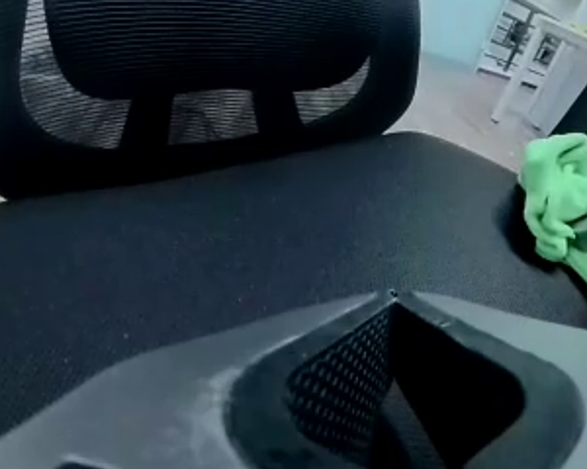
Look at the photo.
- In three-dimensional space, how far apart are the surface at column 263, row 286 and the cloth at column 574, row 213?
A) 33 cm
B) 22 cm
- B)
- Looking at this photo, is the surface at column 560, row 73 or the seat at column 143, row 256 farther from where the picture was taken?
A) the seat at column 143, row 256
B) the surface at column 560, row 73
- B)
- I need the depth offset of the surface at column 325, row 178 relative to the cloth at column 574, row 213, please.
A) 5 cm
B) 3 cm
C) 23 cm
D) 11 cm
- D)
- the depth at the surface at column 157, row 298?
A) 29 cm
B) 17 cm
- B)
